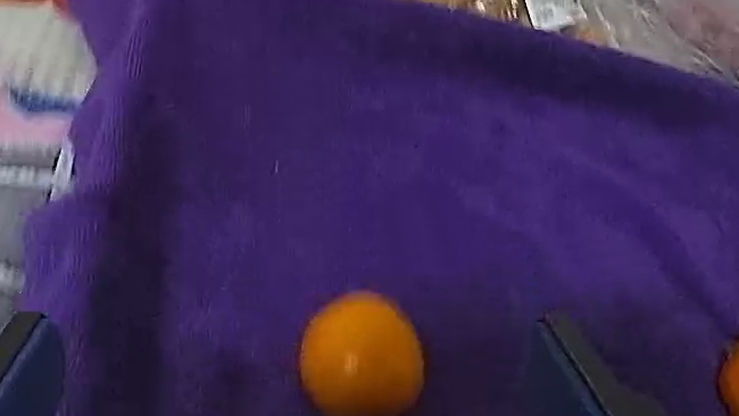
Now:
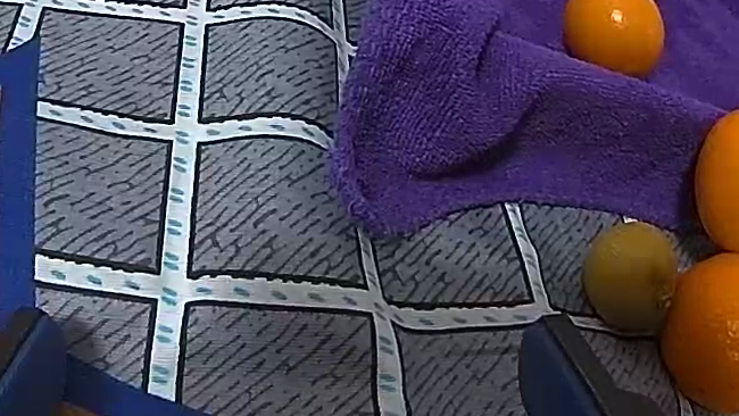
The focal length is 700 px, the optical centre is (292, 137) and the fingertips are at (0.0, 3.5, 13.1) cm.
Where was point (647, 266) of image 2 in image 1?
out of view
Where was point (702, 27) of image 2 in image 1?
[545, 271]
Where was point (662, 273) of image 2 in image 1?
out of view
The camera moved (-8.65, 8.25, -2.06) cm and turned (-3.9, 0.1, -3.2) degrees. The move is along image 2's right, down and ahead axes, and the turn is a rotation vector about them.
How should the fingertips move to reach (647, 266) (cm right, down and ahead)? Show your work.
Same point in image 1: out of view, so can't triangulate
Estimated depth: about 14.4 cm
Right of the camera: about 8.1 cm
Down from the camera: about 2.9 cm
Offset = (right, down, depth) - fingertips = (8.1, 2.9, 14.4) - (0.0, 3.5, 13.1) = (8.1, -0.6, 1.3) cm
Between the fingers? no
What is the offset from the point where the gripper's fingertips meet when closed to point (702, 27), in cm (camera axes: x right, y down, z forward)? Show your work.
Same point in image 1: (545, 271)
Lens distortion: too large to triangulate
Estimated depth: about 26.0 cm
Right of the camera: about 17.5 cm
Down from the camera: about -4.7 cm
Offset = (right, down, depth) - fingertips = (17.5, -4.7, 26.0) - (0.0, 3.5, 13.1) = (17.5, -8.2, 12.9) cm
Between the fingers? no
